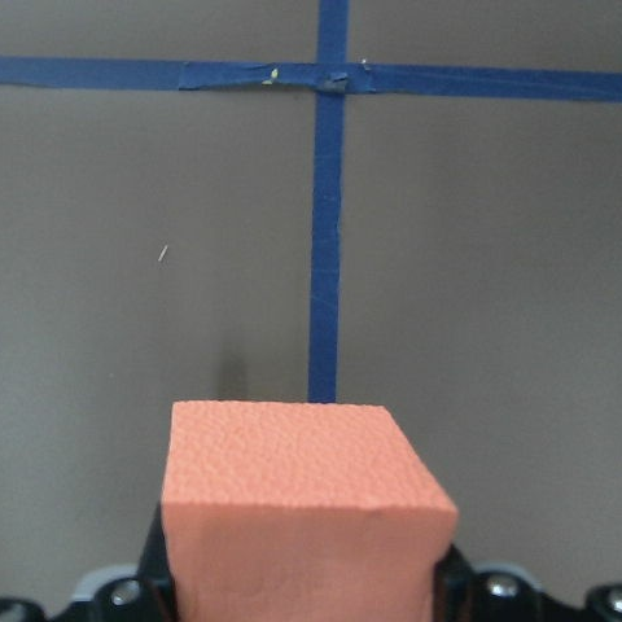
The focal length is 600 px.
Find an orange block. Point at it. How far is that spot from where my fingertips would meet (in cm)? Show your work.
Where the fingertips would meet: pixel (288, 528), depth ≈ 16.0 cm
Orange block: pixel (306, 515), depth ≈ 11.4 cm
Ahead = object depth - fingertip depth = 11.4 - 16.0 = -4.6 cm
Right of the fingertips ≈ 0.0 cm
Down from the fingertips ≈ -1.9 cm
Distance = √(ahead² + right² + down²) = √((-4.6)² + 0.0² + (-1.9)²) = 5.0 cm
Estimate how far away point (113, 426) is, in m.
0.205
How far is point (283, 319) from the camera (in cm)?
20.6
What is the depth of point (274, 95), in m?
0.201
